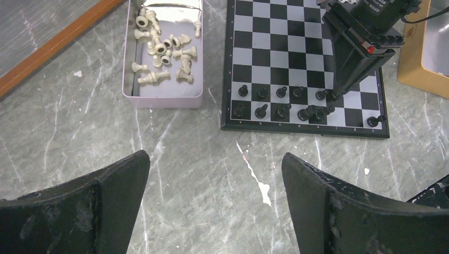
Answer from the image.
- Which way is the black pawn seen at (261, 111), left or right of the gripper jaws? Use a full sentence.
- To reach the black pawn seen at (261, 111), the hand has to go right.
- Going 0.12 m along the direction the fingers point: short of the board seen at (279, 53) still? Return a boolean.
- True
- the small metal tray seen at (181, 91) less than 0.1 m from the end effector fingertips
Return a boolean.
- False
